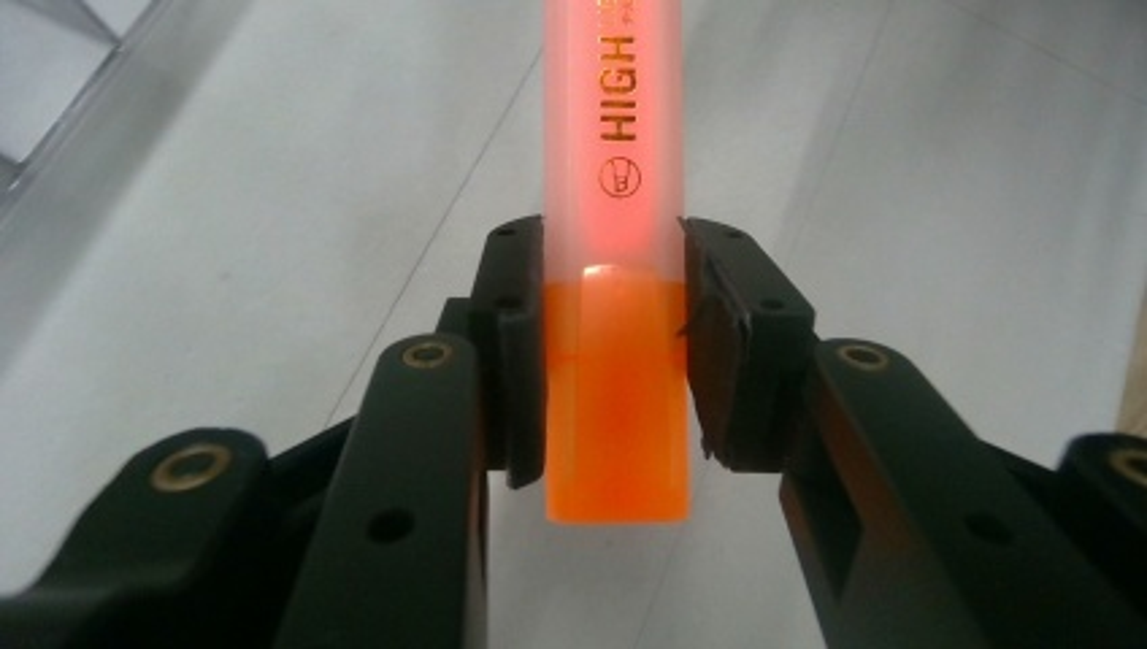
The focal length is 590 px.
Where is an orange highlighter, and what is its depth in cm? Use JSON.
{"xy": [615, 287], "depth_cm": 8.9}
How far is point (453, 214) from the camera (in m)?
0.16
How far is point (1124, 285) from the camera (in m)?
0.18
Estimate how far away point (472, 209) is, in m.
0.16
